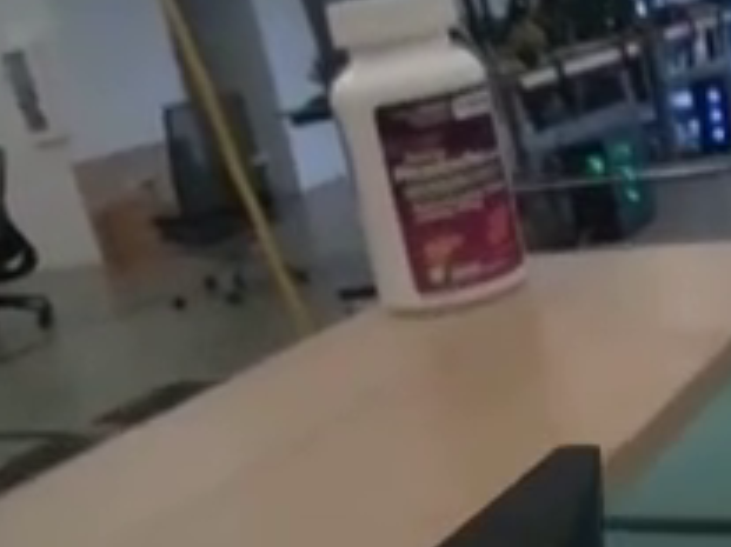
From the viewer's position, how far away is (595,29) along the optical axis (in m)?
4.409

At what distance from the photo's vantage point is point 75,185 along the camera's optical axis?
5.522m

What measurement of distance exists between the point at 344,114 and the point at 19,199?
207.37 inches

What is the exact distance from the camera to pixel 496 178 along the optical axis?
19.05 inches

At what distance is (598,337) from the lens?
39.7cm

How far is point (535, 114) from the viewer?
14.357 ft

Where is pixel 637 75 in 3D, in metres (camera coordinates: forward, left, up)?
(4.325, -1.046, 0.765)

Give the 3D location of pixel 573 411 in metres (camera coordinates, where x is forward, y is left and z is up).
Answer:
(0.332, -0.061, -0.041)

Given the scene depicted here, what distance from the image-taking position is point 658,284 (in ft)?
1.471

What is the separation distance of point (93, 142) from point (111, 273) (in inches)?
23.50

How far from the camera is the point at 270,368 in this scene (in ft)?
1.528

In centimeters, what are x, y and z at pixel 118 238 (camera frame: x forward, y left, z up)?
(551.9, 105.6, 15.3)

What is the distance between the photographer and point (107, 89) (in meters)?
5.509

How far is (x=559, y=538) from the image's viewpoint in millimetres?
83
